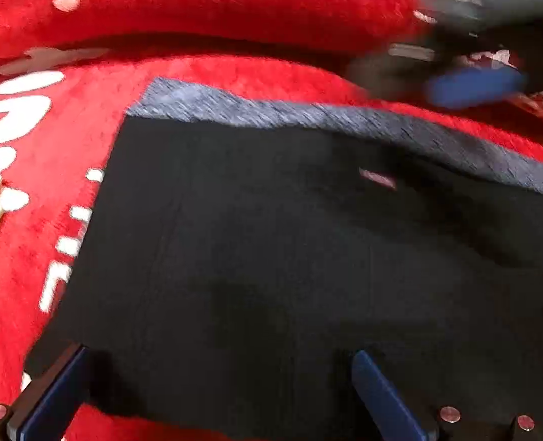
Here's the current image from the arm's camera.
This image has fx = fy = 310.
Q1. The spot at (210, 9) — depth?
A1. Around 0.196 metres.

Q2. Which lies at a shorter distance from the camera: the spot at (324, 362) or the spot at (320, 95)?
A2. The spot at (324, 362).

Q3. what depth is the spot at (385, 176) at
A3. Around 0.179 metres.

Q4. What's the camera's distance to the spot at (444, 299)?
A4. Around 0.145 metres.

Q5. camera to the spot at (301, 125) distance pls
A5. Around 0.186 metres.

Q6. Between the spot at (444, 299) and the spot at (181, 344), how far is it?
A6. Around 0.135 metres.

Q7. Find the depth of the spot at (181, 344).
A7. Around 0.120 metres.

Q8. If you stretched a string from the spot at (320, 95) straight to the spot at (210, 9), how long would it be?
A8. Around 0.107 metres.

